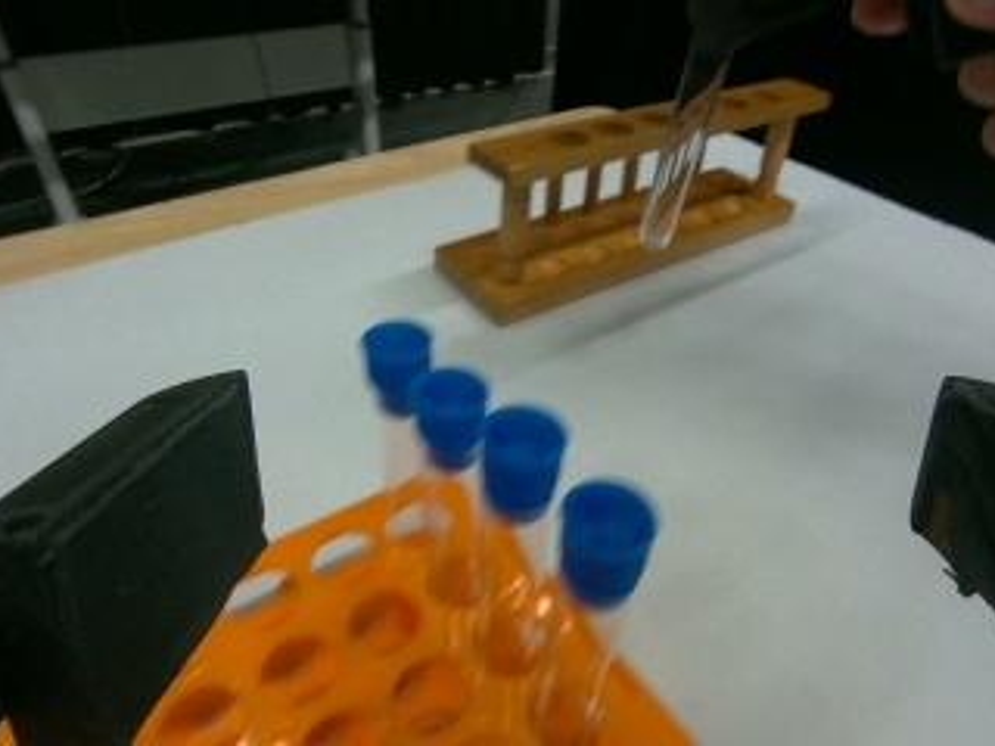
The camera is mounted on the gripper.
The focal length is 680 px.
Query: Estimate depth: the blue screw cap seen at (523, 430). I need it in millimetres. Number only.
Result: 128
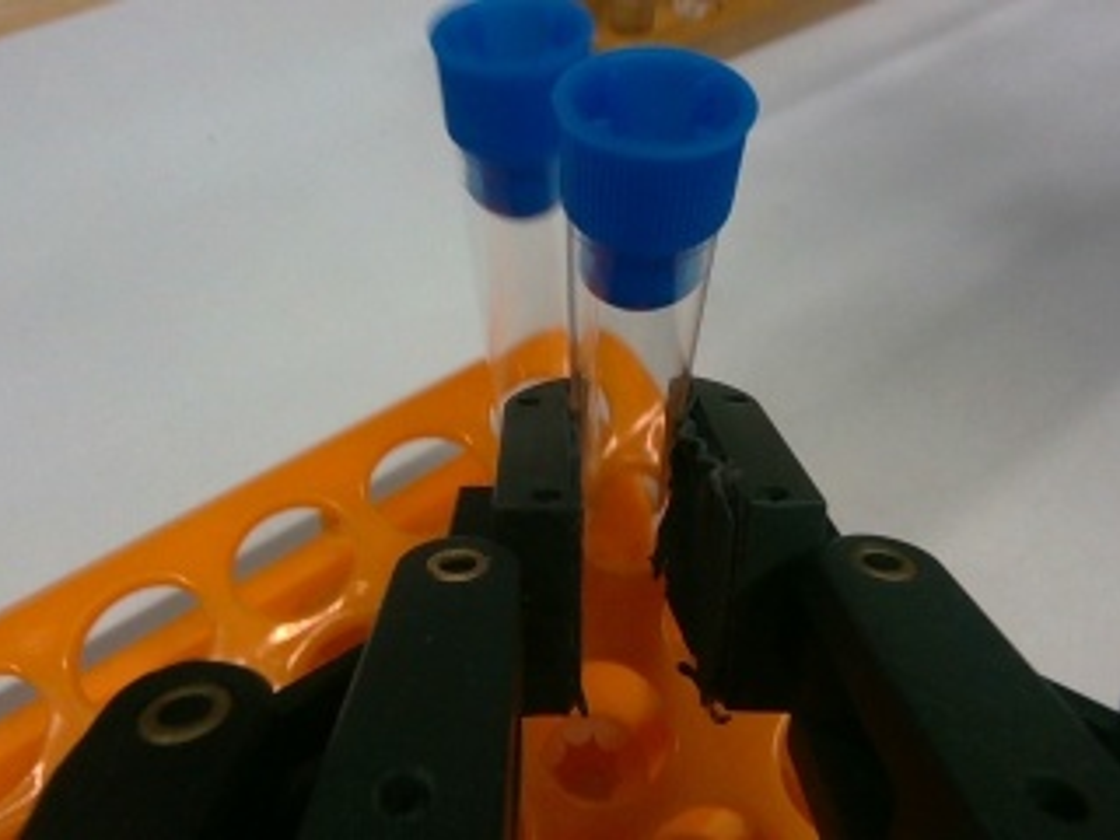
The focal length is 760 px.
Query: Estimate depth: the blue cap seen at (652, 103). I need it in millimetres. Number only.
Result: 58
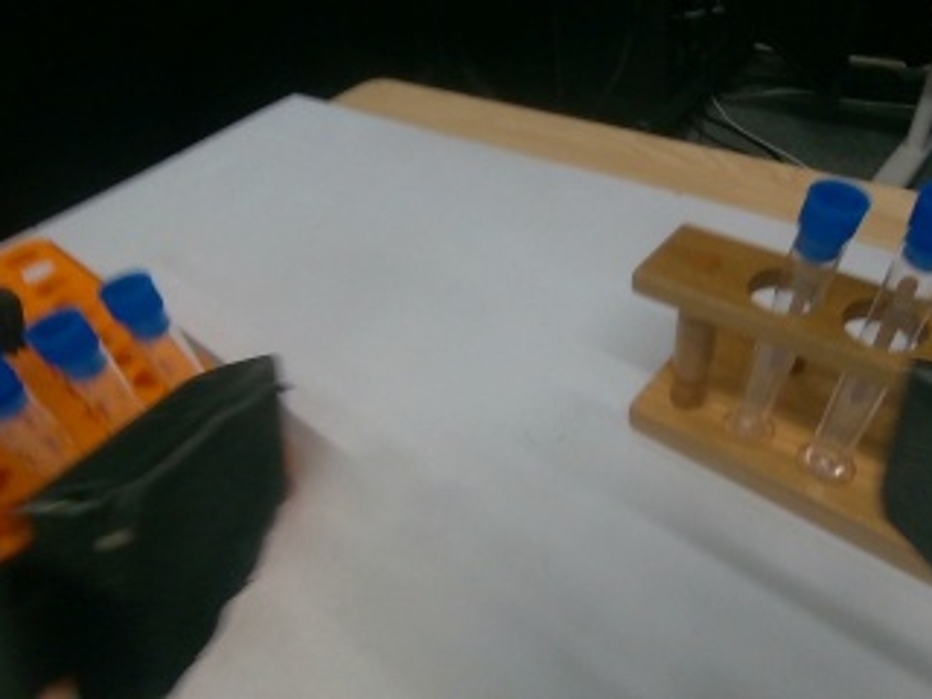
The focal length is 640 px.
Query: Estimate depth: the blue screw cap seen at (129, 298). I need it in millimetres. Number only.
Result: 195
